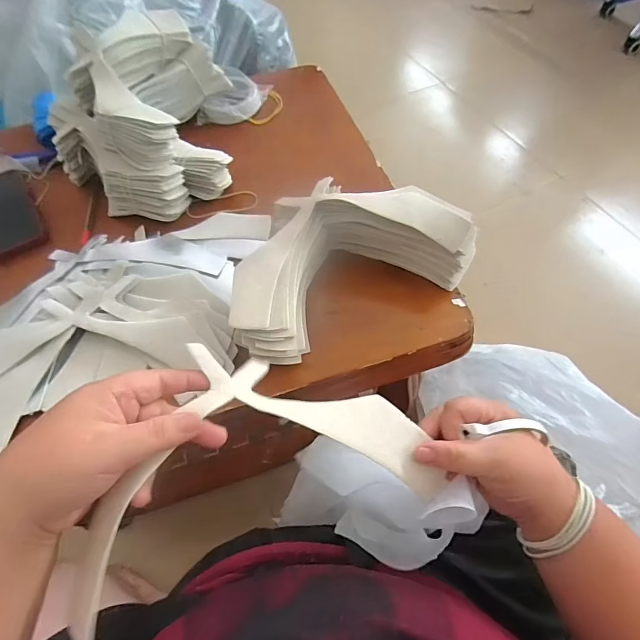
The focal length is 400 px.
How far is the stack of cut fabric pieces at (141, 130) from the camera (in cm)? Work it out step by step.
Edges: (148, 10), (149, 219)
Real size ≈ 30.0 cm
Apparent size = √((149 − 148)² + (219 − 10)²) = 209 px
Depth = focal length × real size ÷ apparent size = 400 × 30.0 ÷ 209 = 57.4 cm
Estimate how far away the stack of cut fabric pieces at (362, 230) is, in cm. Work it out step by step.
Edges: (229, 323), (469, 213)
Real size ≈ 31.0 cm
Apparent size = √((469 − 229)² + (323 − 213)²) = 264 px
Depth = focal length × real size ÷ apparent size = 400 × 31.0 ÷ 264 = 47.0 cm
